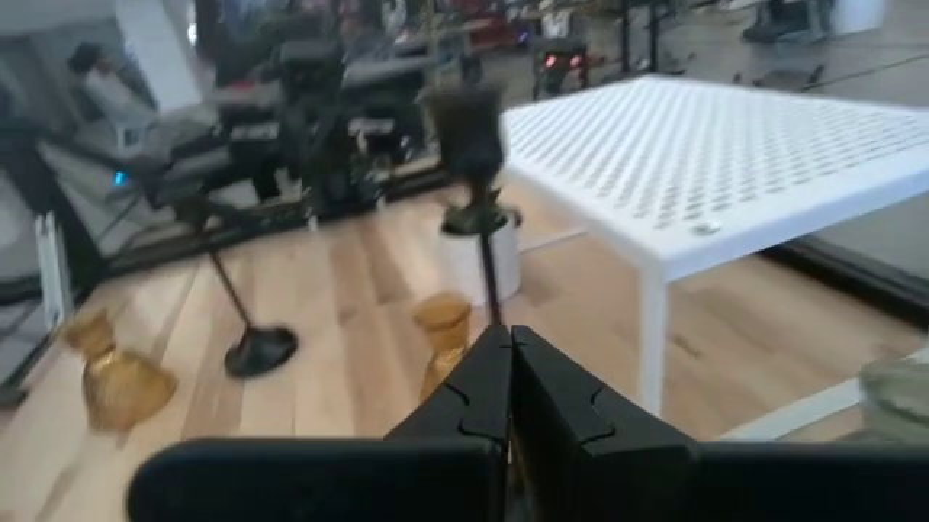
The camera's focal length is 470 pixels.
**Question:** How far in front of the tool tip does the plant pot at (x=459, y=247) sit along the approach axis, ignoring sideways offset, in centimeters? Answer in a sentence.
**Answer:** Along the gripper's pointing direction, the plant pot at (x=459, y=247) lies ahead of the fingertips by 30.9 cm.

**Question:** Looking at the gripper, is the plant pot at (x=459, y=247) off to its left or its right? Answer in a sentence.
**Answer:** The plant pot at (x=459, y=247) is positioned to the gripper's left.

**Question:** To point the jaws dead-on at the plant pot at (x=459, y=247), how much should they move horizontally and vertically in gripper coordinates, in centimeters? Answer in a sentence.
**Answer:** The sideways and vertical offset from the gripper's axis to the plant pot at (x=459, y=247) is 1.6 cm to the left and 8.0 cm down.

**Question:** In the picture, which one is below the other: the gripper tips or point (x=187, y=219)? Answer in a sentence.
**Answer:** The gripper tips appear below point (x=187, y=219) in the picture.

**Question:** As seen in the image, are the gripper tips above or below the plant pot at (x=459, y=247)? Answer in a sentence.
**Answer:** In the image, the gripper tips are below the plant pot at (x=459, y=247).

